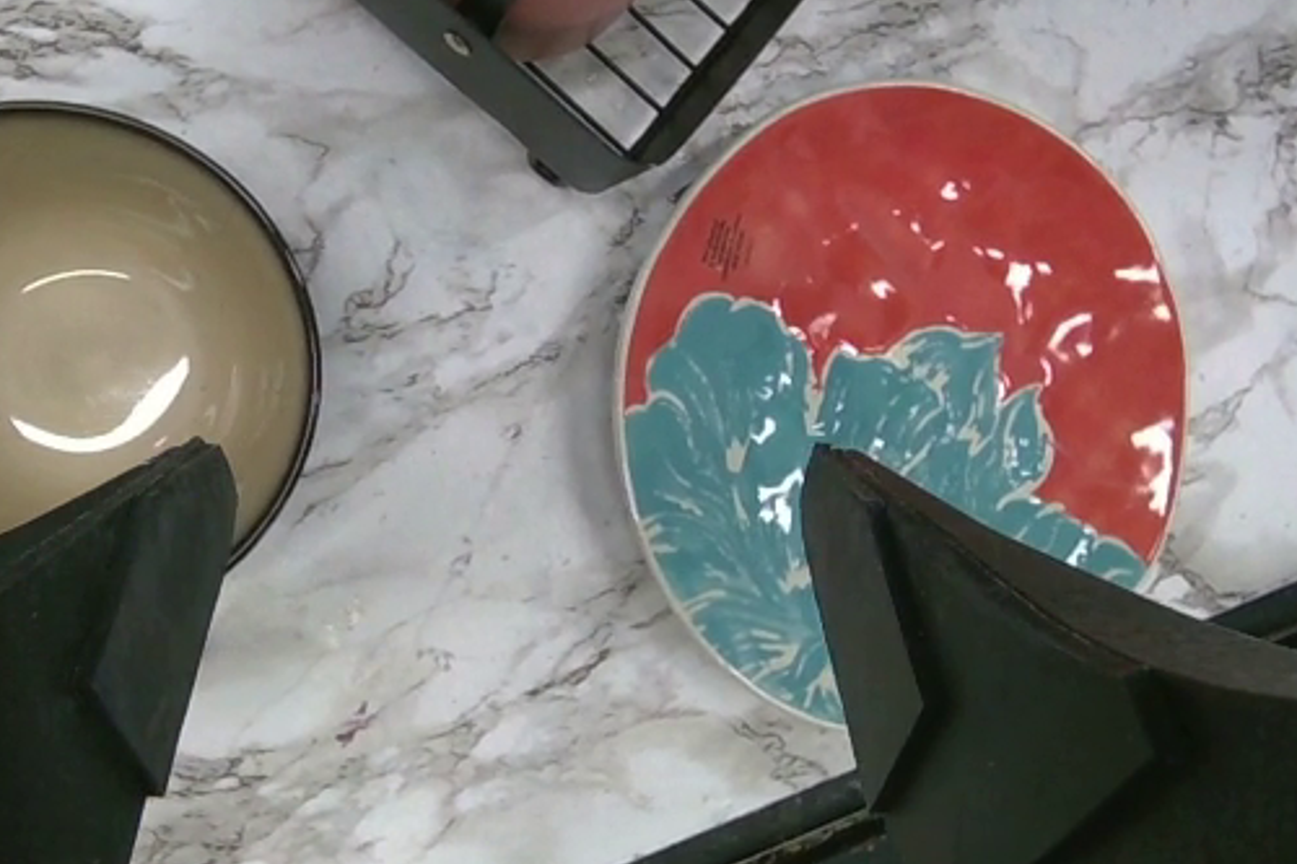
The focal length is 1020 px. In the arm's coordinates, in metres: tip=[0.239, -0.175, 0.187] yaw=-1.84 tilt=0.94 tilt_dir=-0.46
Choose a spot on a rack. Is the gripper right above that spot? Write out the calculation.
Rack: pixel (665, 53)
Going straight down, the gripper lands at: (396, 430)
Gap right in the picture: about 0.088 m
Gap up in the picture: about 0.125 m
Picture right, in the arm's axes = (cos(yaw), sin(yaw)) = (cos(-1.84), sin(-1.84)) = (-0.266, -0.964)
Picture up, in the arm's axes = (-sin(yaw), cos(yaw)) = (0.964, -0.266)
Move = gap right * picture right + gap up * picture up = 0.088 * (-0.266, -0.964) + 0.125 * (0.964, -0.266) = (0.097, -0.118) m
Goal = tip + move = (0.239, -0.175) + (0.097, -0.118) = (0.336, -0.293) m
Distance to move = sqrt(0.097^2 + (-0.118)^2) = 0.153 m
Lined up (within 0.02 m)? 0.153 >= 0.02, so no
